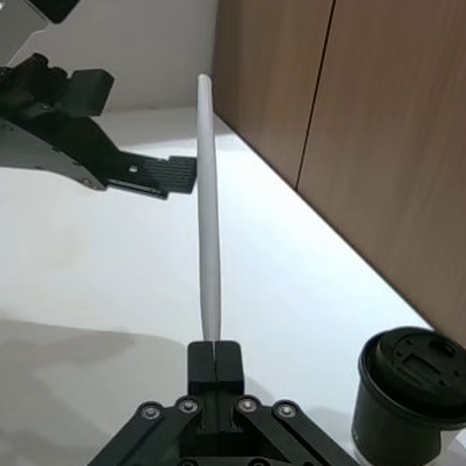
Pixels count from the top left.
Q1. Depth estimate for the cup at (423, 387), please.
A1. 360 millimetres

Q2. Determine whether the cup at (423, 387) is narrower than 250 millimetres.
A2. yes

